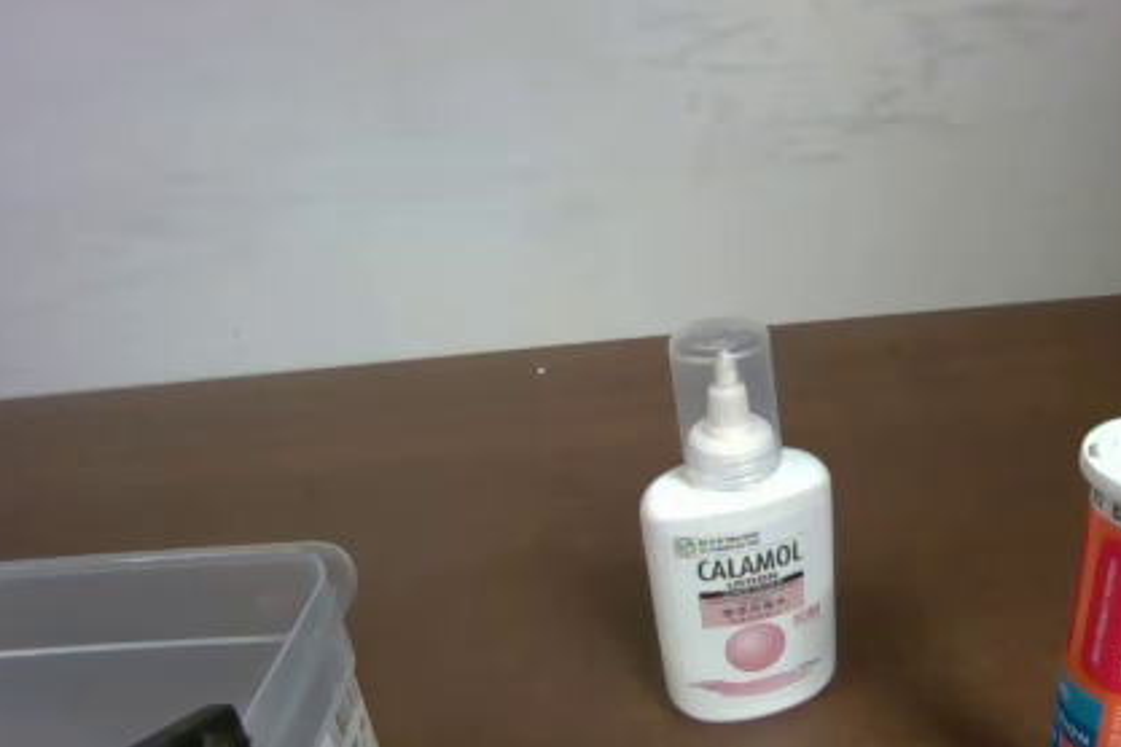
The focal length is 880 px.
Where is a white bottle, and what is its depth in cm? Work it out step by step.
Location: (737, 511)
Edge pixels: (644, 525), (829, 514)
Size in pixels = √((829 - 644)² + (525 - 514)²) = 185 px
Real size ≈ 6.1 cm
Depth = focal length × real size / size in pixels = 880 × 6.1 / 185 = 29.0 cm
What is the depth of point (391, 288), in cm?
61.8
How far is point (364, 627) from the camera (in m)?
0.384
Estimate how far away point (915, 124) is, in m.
0.564
